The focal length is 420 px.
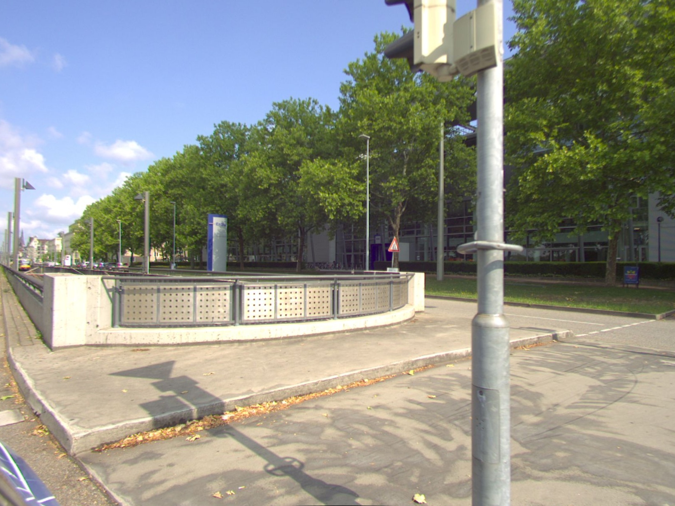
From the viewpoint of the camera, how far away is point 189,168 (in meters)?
51.5

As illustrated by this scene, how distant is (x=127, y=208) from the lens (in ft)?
261

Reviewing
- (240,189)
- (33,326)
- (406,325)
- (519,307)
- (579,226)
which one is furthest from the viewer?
(240,189)

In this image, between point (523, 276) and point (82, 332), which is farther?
point (523, 276)

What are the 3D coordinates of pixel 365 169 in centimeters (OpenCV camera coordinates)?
(175, -505, 2610)

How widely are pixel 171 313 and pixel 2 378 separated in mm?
3317

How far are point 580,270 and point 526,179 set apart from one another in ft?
62.4

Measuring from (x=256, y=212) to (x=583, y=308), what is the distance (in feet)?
93.9

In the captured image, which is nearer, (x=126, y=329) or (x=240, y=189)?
(x=126, y=329)

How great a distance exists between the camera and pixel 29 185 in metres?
26.6

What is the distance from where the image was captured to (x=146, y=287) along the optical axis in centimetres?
3240

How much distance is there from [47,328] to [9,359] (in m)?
1.86

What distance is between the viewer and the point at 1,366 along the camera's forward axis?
23.9 ft

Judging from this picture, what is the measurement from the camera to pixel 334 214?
28609mm

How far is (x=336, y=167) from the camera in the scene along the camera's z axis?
91.1ft

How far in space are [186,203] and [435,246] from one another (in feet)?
114

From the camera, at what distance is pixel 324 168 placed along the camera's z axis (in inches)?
1150

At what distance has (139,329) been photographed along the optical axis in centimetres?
526

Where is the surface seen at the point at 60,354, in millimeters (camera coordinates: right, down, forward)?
(-4747, 1689, 7335)

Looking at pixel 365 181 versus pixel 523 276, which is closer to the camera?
pixel 365 181

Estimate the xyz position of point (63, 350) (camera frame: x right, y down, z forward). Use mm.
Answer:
(-4673, 1615, 7307)

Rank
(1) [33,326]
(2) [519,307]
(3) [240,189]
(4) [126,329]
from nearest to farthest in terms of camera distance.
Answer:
(4) [126,329]
(1) [33,326]
(2) [519,307]
(3) [240,189]

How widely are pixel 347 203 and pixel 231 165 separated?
2671 cm
